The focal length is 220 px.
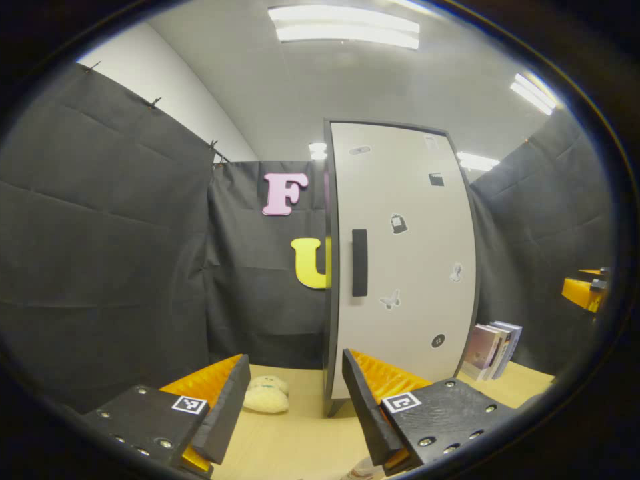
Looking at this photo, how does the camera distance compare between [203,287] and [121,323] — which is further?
[203,287]

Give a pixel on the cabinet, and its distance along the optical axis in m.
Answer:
(403, 260), 0.519 m

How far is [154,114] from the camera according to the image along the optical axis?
74.1 centimetres

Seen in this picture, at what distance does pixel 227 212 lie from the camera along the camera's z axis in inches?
49.45

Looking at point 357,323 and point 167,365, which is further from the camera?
point 167,365

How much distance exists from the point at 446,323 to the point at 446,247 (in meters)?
0.251

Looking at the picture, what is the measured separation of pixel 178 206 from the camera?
1009 millimetres

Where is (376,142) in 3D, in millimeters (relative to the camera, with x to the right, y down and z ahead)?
(181, -333, 572)

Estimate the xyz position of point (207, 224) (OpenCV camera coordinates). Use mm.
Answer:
(-723, -118, 1232)

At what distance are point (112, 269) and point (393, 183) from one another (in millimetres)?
1075

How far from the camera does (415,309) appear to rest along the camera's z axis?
1.641 feet

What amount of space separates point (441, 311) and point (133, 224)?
1240 millimetres

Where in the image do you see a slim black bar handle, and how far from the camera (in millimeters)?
[359, 261], 489 millimeters

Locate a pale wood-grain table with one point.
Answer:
[296,439]

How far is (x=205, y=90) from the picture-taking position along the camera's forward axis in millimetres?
1899

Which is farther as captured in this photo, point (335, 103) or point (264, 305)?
point (335, 103)

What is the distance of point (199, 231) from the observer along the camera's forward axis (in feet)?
3.818

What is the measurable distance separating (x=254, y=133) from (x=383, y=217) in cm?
344.0

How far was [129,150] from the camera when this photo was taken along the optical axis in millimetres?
628

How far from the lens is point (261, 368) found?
0.866 metres
